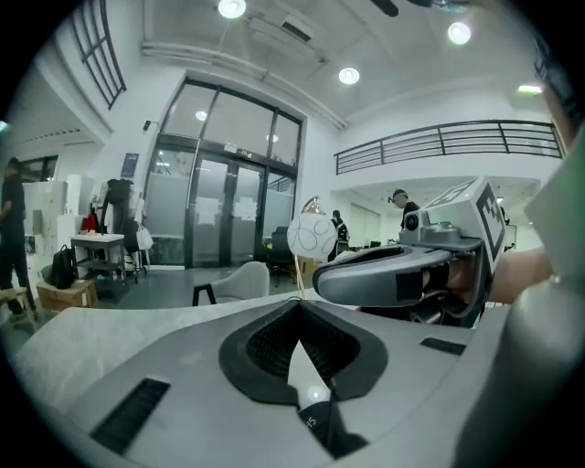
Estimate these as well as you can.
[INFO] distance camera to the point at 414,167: 7.4 feet
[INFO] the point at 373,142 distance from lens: 9.9 feet
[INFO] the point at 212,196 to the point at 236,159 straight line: 3.3 feet
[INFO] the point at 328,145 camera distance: 12.8 feet
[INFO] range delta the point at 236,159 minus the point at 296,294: 7.1 feet
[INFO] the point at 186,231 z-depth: 7.8 feet
